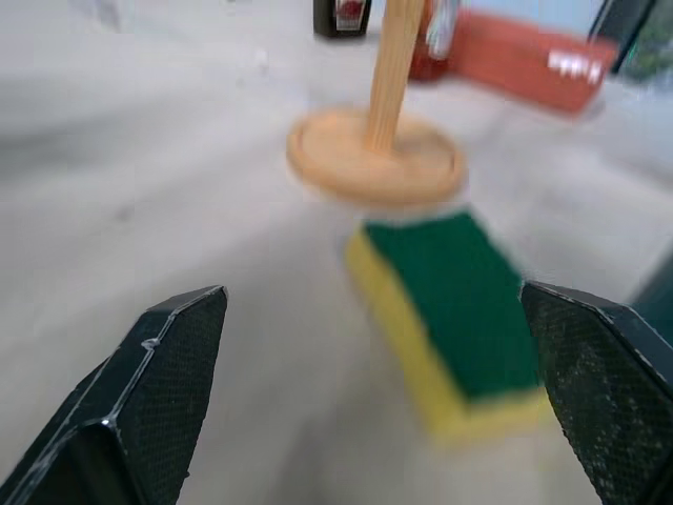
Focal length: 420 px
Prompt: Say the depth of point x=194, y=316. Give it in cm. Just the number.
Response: 8

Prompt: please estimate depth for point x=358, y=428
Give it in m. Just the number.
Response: 0.14

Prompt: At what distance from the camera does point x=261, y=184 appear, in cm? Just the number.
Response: 25

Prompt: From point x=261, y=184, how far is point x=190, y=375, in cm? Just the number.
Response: 19

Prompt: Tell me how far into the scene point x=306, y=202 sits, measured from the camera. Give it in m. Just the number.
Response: 0.24

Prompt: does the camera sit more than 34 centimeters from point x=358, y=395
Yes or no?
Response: No

